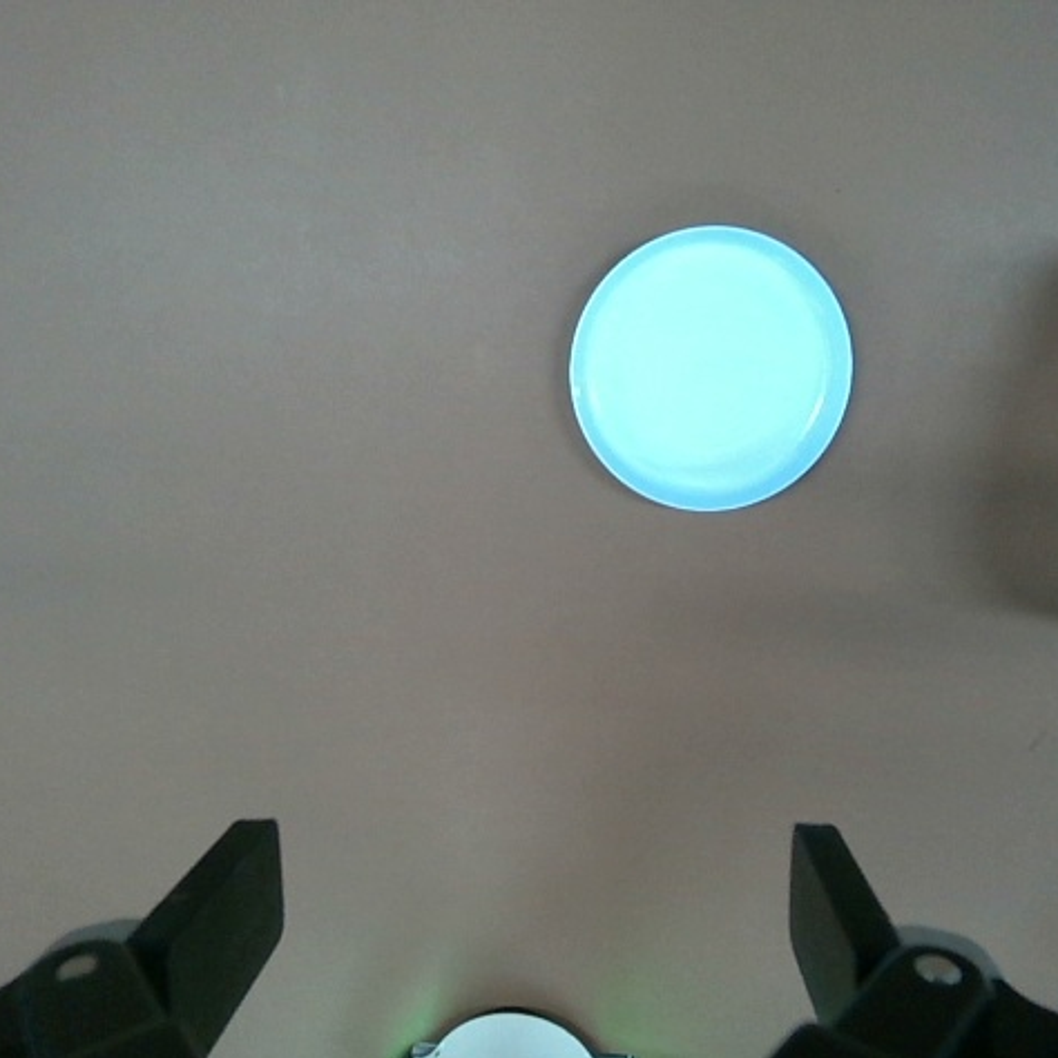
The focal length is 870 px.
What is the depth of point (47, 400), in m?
0.609
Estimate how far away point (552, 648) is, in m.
0.634
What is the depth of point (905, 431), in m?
0.589
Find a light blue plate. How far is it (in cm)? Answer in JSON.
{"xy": [713, 335], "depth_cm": 57.5}
